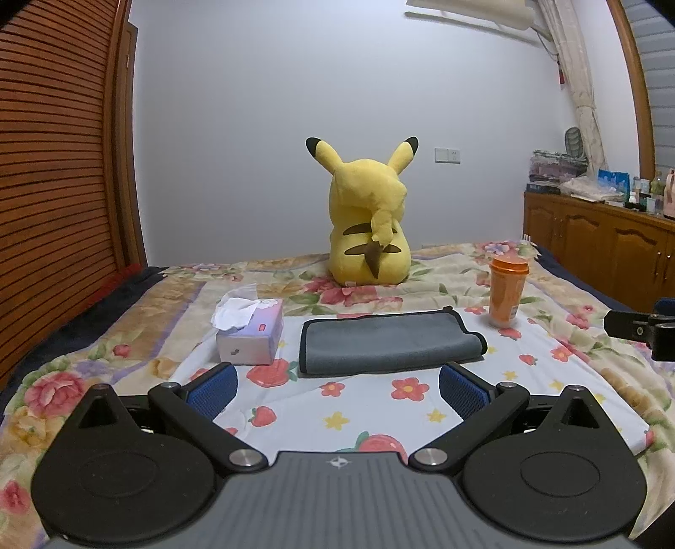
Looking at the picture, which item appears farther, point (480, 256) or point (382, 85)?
point (382, 85)

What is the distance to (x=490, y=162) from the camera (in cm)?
172.0

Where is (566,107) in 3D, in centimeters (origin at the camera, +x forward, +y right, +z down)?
(148.4, 159.1, -130.0)

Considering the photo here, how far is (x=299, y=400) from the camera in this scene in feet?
1.305

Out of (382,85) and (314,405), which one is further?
(382,85)

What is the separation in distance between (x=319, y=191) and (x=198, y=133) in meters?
0.828

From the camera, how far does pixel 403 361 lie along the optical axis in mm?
457

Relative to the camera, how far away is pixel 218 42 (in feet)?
4.409

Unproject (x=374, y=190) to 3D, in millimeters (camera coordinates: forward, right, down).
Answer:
(770, 87, -258)

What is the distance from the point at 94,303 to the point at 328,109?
153.7 centimetres

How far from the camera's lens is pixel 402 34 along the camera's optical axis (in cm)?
141.9

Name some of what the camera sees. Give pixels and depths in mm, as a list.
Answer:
- cup (507, 292): 536 mm
- bed (139, 313): 645 mm
- towel (390, 344): 507 mm

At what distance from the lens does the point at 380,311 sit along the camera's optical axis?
71.2 cm

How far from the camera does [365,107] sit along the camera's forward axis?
1588 mm

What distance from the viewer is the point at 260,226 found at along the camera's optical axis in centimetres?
178.1

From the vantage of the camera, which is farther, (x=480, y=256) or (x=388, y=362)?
(x=480, y=256)

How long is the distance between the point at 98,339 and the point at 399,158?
0.939 m

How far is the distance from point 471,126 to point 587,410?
6.685ft
